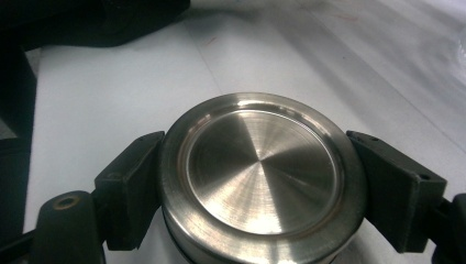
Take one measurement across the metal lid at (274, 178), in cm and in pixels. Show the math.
Actual size ~ 6.2 cm
Edges: (162, 178), (363, 178)
Apparent size = 363 - 162 = 201 px
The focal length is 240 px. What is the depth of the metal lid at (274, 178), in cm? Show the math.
Distance from the camera = focal length * actual size / apparent size = 240 * 6.2 / 201 = 7.4 cm
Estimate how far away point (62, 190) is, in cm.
11.3
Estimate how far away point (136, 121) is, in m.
0.134
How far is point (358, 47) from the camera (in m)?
0.160
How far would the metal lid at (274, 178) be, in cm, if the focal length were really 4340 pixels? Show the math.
Distance from the camera = focal length * actual size / apparent size = 4340 * 6.2 / 201 = 133.9 cm
